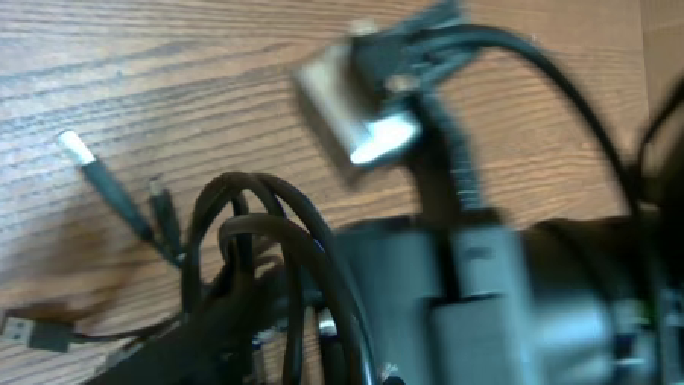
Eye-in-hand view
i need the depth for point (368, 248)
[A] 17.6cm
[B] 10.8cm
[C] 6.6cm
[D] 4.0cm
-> [B]
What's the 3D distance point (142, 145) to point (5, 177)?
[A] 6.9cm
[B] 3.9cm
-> [A]
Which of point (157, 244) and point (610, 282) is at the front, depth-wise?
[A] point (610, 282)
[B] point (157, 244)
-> [A]
